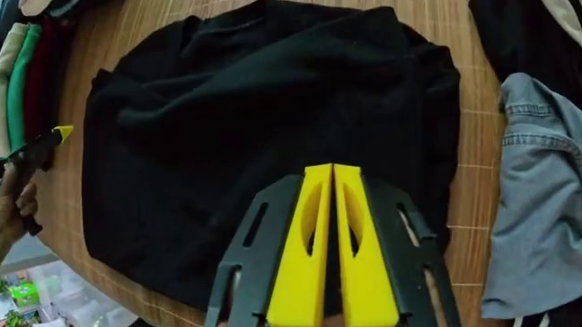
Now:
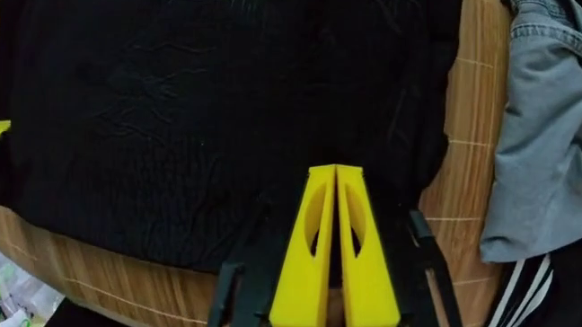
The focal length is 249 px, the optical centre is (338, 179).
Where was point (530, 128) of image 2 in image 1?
[515, 216]
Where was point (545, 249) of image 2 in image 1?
[538, 309]
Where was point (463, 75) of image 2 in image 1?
[465, 178]
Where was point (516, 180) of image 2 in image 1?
[506, 255]
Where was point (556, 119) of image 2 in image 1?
[539, 206]
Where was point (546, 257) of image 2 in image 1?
[545, 316]
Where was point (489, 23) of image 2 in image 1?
[487, 132]
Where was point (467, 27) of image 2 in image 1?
[469, 139]
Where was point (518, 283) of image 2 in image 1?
out of view
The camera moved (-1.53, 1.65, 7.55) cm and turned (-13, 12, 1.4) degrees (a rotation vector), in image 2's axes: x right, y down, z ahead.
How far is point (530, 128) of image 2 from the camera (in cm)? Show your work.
Match in image 1: (515, 216)
Lens distortion: too large to triangulate
Estimated depth ~ 13.2 cm
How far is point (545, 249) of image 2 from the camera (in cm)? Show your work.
Match in image 1: (538, 309)
Lens distortion: too large to triangulate
Estimated depth ~ 15.5 cm
